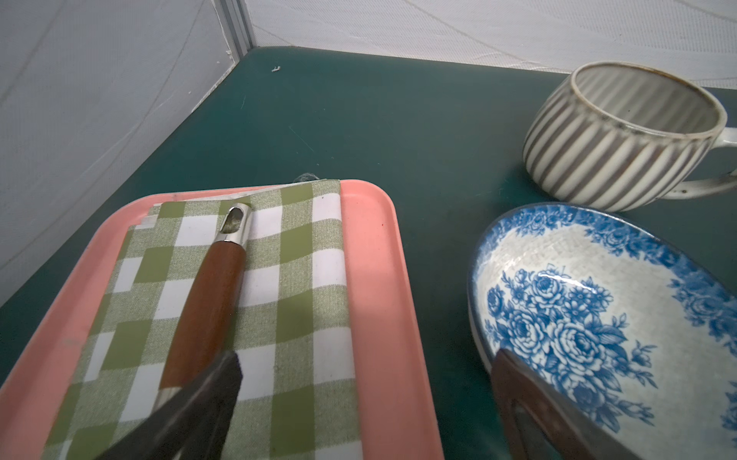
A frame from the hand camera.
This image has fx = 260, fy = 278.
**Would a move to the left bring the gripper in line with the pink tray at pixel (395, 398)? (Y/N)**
N

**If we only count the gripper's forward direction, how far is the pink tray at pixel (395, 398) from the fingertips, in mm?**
20

